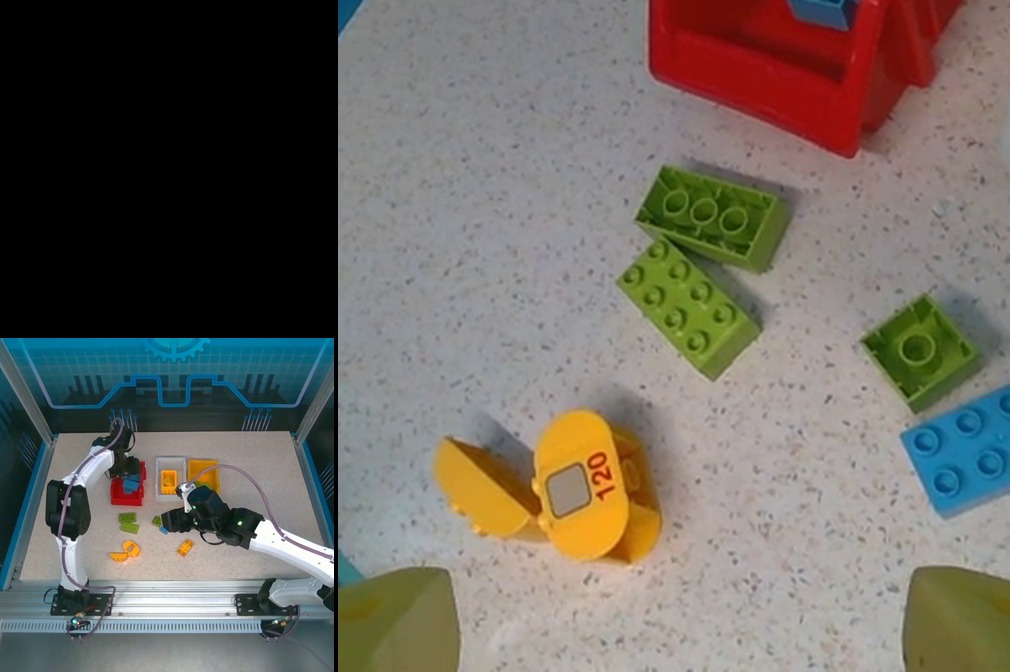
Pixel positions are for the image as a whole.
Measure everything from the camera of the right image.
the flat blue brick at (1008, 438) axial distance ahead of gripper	6.5 in.
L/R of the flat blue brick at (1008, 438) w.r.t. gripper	Right.
